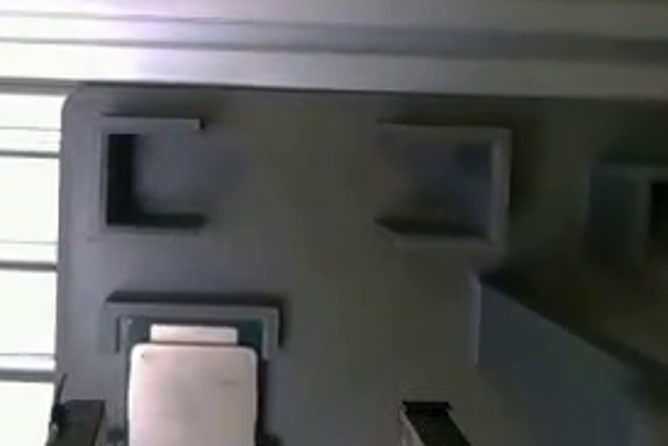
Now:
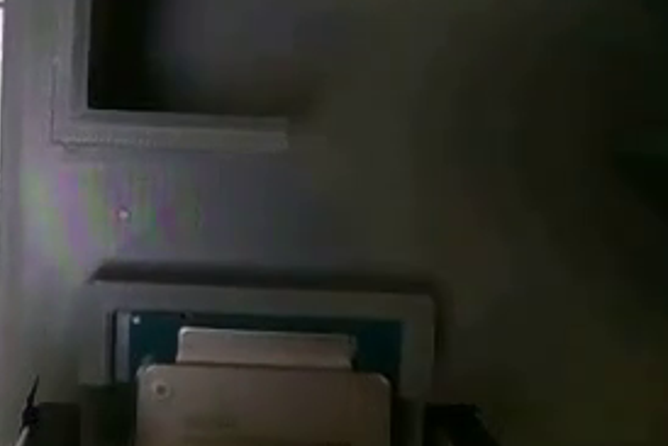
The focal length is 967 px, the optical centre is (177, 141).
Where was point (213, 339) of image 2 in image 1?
[168, 331]
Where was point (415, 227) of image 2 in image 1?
[273, 272]
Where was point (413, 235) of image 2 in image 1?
[272, 275]
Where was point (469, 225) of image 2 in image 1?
[301, 270]
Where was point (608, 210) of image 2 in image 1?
[373, 262]
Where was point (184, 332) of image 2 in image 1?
[153, 328]
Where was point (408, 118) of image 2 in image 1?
[268, 215]
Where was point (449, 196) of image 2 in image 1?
[291, 255]
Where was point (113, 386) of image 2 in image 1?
[118, 354]
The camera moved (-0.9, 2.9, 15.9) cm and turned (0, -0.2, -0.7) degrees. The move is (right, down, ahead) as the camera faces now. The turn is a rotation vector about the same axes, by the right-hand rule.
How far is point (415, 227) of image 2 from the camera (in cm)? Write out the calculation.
Match in image 1: (273, 272)
Lens distortion: small
Without the rotation = (273, 272) rotated by (0, 0.2, 0.7) degrees = (275, 273)
Shift in x = 275 - 415 = -140 px
Pixels from centre = 275 - 177 = 98 px
Depth = (focal length * move right - pixels from centre * move ahead) / shift = (967 * (-0.9) - 98 * 15.9) / (-140) = (-870.3 - 1558.2) / (-140) = -2428.5 / (-140) = 17.3 cm
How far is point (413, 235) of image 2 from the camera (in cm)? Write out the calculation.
Match in image 1: (272, 275)
Lens distortion: small
Without the rotation = (272, 275) rotated by (0, 0.2, 0.7) degrees = (274, 276)
Shift in x = 274 - 413 = -139 px
Pixels from centre = 274 - 177 = 97 px
Depth = (focal length * move right - pixels from centre * move ahead) / shift = (967 * (-0.9) - 97 * 15.9) / (-139) = (-870.3 - 1542.3) / (-139) = -2412.6 / (-139) = 17.4 cm
